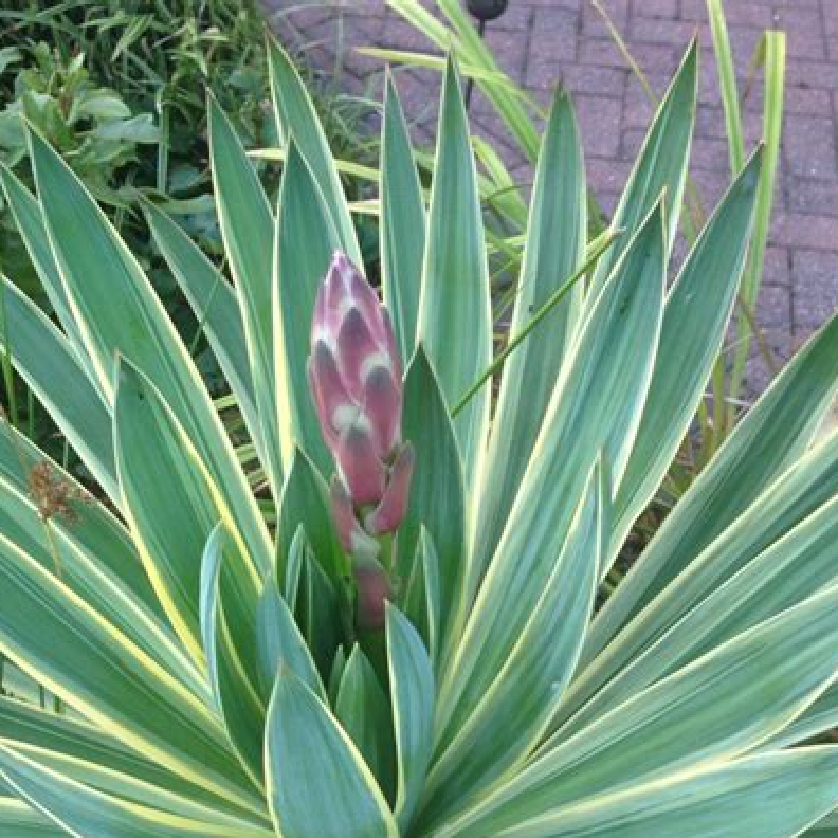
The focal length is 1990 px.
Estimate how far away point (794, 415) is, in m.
1.50
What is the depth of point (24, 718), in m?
1.41
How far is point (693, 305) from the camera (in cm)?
151.0
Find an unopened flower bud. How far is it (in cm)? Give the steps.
Location: (362, 426)
Edges: (341, 257), (379, 625)
Size in the image = sqrt((379 - 341)^2 + (625 - 257)^2) = 370 px
Actual size: about 22.2 cm
Depth = focal length * actual size / size in the image = 1990 * 22.2 / 370 = 119.4 cm
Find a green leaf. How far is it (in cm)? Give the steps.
Location: (563, 464)
Edges: (449, 731), (661, 214)
Size in the image = sqrt((661 - 449)^2 + (731 - 214)^2) = 559 px
Actual size: about 40.0 cm
Depth = focal length * actual size / size in the image = 1990 * 40.0 / 559 = 142.4 cm
